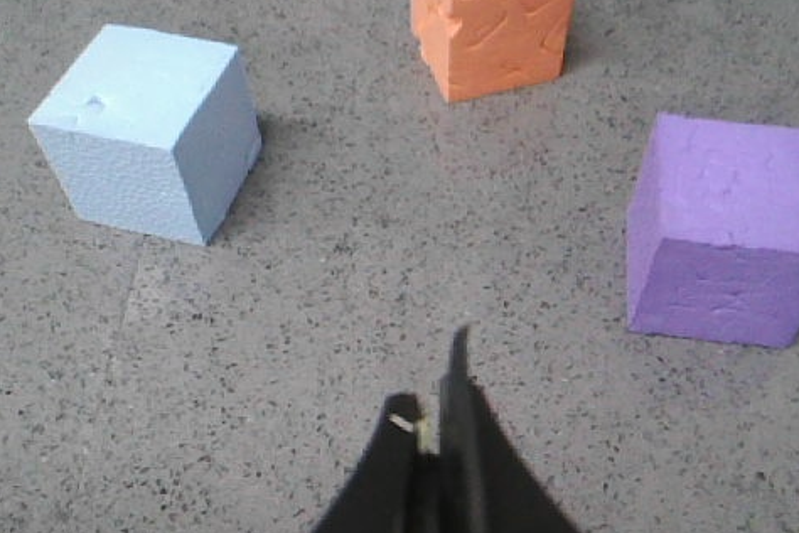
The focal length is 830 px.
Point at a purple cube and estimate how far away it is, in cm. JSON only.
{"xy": [735, 245], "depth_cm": 27.0}
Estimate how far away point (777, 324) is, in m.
0.299
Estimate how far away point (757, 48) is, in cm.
42.3
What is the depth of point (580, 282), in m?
0.333
